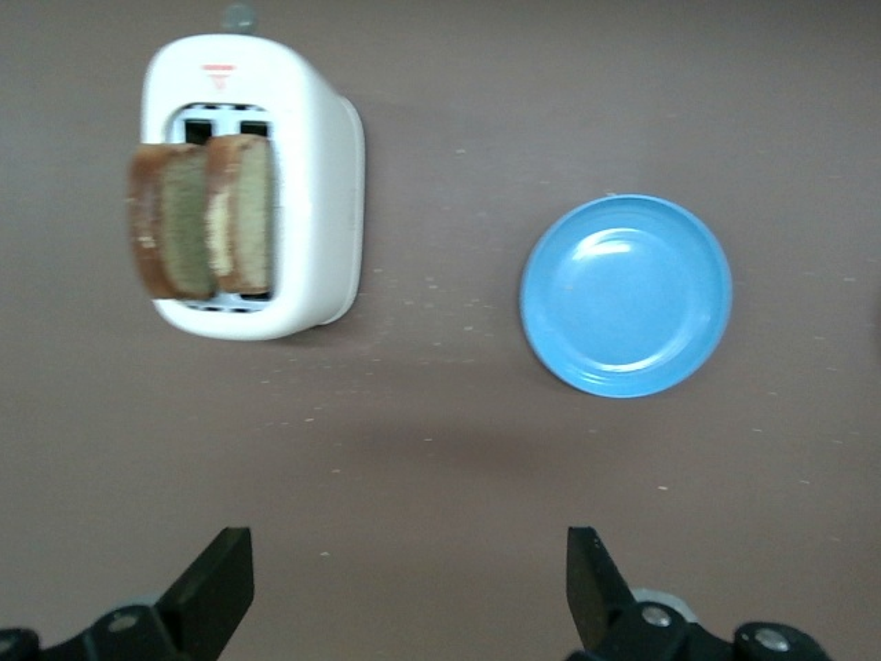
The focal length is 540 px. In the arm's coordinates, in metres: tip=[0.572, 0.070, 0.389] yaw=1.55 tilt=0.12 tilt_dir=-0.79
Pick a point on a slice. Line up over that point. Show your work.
Slice: at (167, 172)
Going straight down, the gripper lands at: (468, 329)
Offset right in the image ~ -0.178 m
Offset up in the image ~ 0.136 m
Image right, in the arm's axes = (cos(yaw), sin(yaw)) = (cos(1.55), sin(1.55)) = (0.021, 1.000)
Image up, in the arm's axes = (-sin(yaw), cos(yaw)) = (-1.000, 0.021)
Move = offset right * image right + offset up * image up = -0.178 * (0.021, 1.000) + 0.136 * (-1.000, 0.021) = (-0.140, -0.175) m
Goal = tip + move = (0.572, 0.070) + (-0.140, -0.175) = (0.432, -0.105) m
Length of the move = sqrt((-0.140)**2 + (-0.175)**2) = 0.224 m
Already lined up (within 0.02 m)? 0.224 >= 0.02, so no
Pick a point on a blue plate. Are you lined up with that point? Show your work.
Blue plate: at (625, 295)
Going straight down, the gripper lands at: (468, 329)
Offset right in the image ~ 0.159 m
Offset up in the image ~ 0.034 m
Image right, in the arm's axes = (cos(yaw), sin(yaw)) = (cos(1.55), sin(1.55)) = (0.021, 1.000)
Image up, in the arm's axes = (-sin(yaw), cos(yaw)) = (-1.000, 0.021)
Move = offset right * image right + offset up * image up = 0.159 * (0.021, 1.000) + 0.034 * (-1.000, 0.021) = (-0.031, 0.160) m
Goal = tip + move = (0.572, 0.070) + (-0.031, 0.160) = (0.541, 0.230) m
Length of the move = sqrt((-0.031)**2 + 0.160**2) = 0.163 m
Lined up (within 0.02 m)? 0.163 >= 0.02, so no
